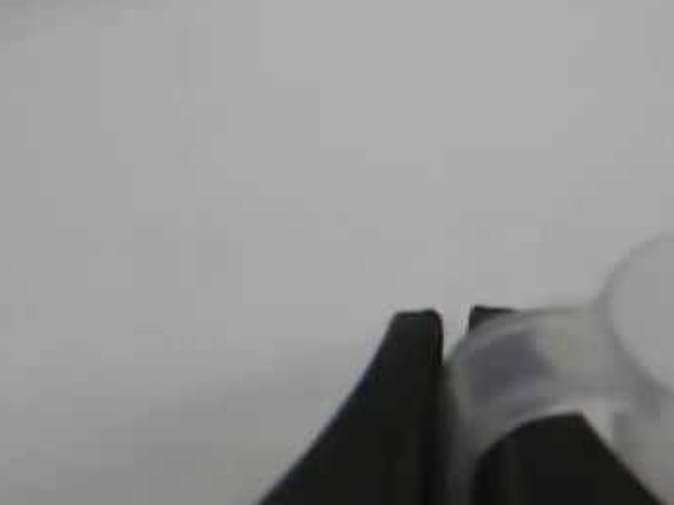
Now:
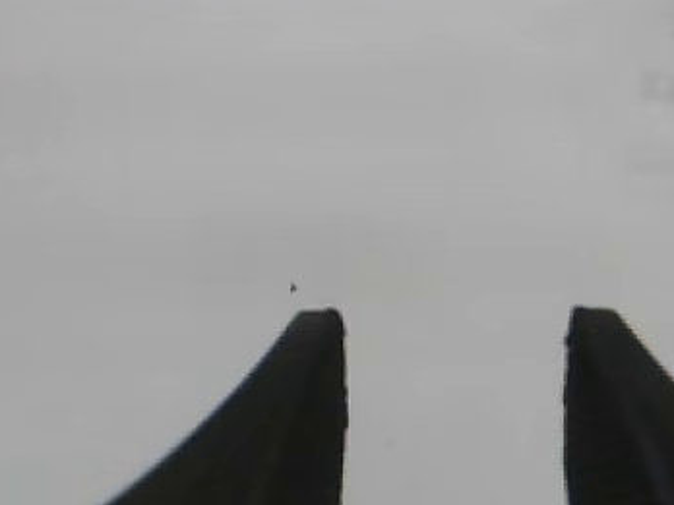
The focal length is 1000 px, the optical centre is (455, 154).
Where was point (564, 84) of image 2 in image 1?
out of view
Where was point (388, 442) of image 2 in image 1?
out of view
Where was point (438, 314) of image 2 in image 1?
out of view
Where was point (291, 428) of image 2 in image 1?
on the gripper
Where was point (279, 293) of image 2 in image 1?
out of view
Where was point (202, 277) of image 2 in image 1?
out of view
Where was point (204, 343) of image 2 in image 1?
out of view
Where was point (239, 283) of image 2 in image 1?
out of view
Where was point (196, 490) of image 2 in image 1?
on the gripper
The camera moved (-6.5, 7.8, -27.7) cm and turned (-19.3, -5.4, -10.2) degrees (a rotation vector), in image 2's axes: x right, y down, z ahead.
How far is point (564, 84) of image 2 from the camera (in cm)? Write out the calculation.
In image 1: out of view, so can't triangulate
Depth by eye ≈ 45.3 cm
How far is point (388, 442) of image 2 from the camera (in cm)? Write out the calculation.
In image 1: out of view, so can't triangulate
Depth by eye ≈ 37.5 cm
